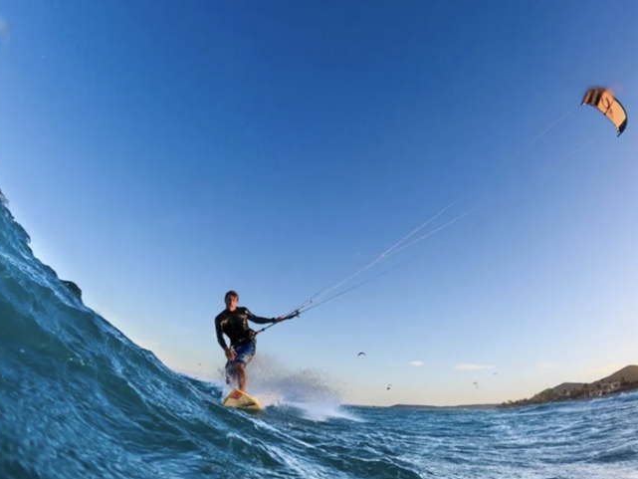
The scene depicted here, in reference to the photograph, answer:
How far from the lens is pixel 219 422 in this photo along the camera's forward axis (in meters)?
9.44

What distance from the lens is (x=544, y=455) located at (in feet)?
39.1

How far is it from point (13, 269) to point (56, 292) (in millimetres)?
2428

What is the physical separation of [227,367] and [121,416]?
607 centimetres

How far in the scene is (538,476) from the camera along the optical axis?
29.2ft

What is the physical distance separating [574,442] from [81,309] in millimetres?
16526

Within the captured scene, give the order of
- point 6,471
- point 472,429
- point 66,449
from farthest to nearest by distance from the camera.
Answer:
1. point 472,429
2. point 66,449
3. point 6,471

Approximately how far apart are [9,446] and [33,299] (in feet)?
19.9

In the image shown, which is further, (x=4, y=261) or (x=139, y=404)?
(x=4, y=261)

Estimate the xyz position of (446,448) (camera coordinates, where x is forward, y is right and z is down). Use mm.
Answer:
(13651, 4232, 6869)

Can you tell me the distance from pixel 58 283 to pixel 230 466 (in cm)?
1202

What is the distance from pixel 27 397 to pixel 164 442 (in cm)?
212

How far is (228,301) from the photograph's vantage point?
1315cm

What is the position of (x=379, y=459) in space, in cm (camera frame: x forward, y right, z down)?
(944, 140, 493)

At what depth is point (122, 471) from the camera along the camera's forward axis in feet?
16.9

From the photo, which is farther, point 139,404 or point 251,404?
point 251,404

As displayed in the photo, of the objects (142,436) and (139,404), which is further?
(139,404)

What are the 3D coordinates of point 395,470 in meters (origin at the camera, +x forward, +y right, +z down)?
(8.50, 1.58, 4.68)

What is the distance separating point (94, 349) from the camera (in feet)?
32.3

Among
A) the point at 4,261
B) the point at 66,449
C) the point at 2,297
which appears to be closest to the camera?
the point at 66,449

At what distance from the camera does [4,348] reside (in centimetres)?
651

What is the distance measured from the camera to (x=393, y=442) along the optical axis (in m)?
14.0

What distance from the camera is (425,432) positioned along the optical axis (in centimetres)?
2012
